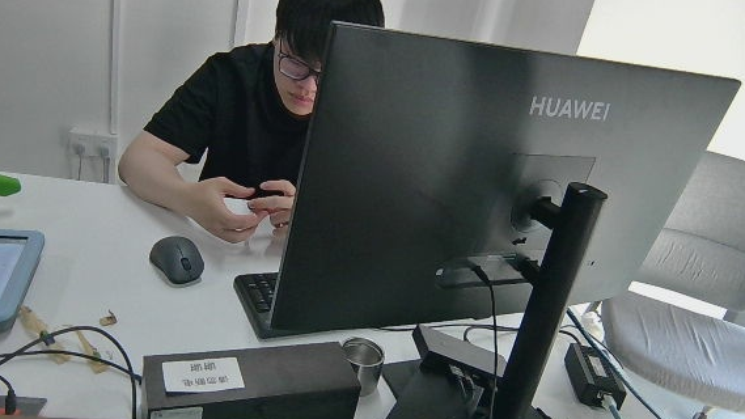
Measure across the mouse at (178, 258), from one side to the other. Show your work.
True size ≈ 6.4 cm
Edge pixels: (164, 273), (193, 244)
Size in the image = √((193 - 164)² + (273 - 244)²) = 41 px
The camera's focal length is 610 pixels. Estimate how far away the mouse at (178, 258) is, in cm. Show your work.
Distance = focal length · true size / size in the image = 610 · 6.4 / 41 = 95.2 cm
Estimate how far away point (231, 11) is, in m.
2.187
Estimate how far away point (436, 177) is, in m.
0.584
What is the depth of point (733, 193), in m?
1.730
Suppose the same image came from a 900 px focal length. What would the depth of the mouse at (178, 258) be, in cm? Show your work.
Distance = focal length · true size / size in the image = 900 · 6.4 / 41 = 140.5 cm
